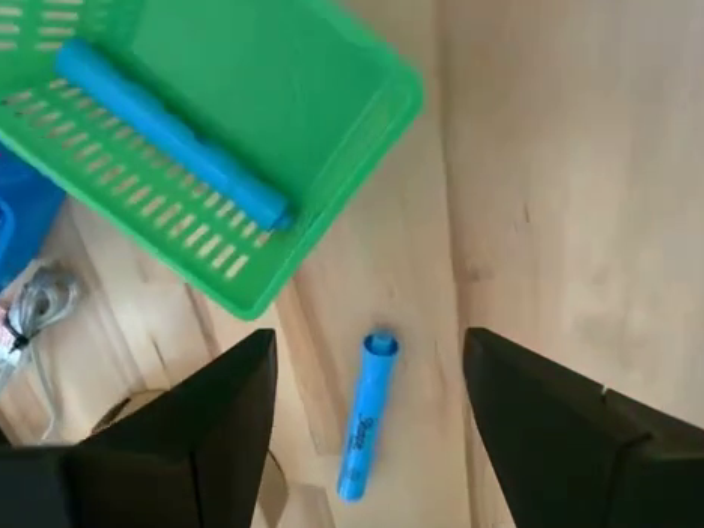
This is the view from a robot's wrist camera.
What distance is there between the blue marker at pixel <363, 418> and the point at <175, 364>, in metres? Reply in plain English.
A string stretched from the blue marker at pixel <363, 418> to the point at <175, 364> would measure 0.13 metres.

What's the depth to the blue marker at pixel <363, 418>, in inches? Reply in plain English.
The distance from the camera to the blue marker at pixel <363, 418> is 10 inches.

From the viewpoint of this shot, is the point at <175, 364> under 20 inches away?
yes

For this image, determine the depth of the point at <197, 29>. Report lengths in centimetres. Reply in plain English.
The point at <197, 29> is at a depth of 20 centimetres.

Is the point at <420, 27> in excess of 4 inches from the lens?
yes

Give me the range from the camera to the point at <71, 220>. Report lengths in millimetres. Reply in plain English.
The depth of the point at <71, 220> is 265 millimetres.

